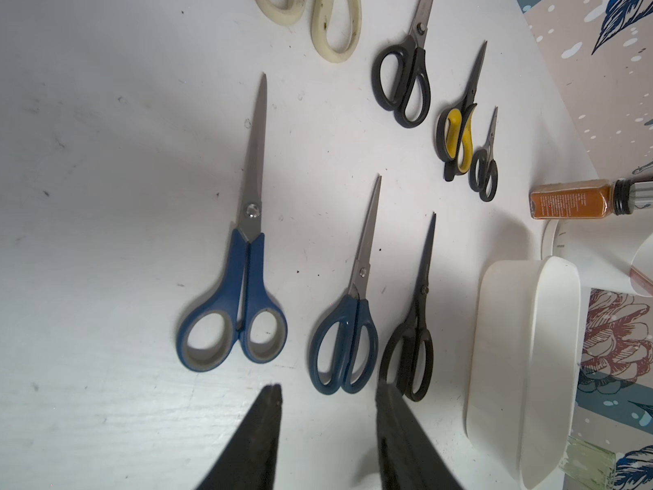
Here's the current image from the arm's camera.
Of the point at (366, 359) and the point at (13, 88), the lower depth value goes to the point at (13, 88).
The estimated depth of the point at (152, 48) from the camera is 145 mm.
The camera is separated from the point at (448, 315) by 311 mm.
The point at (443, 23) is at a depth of 283 mm.
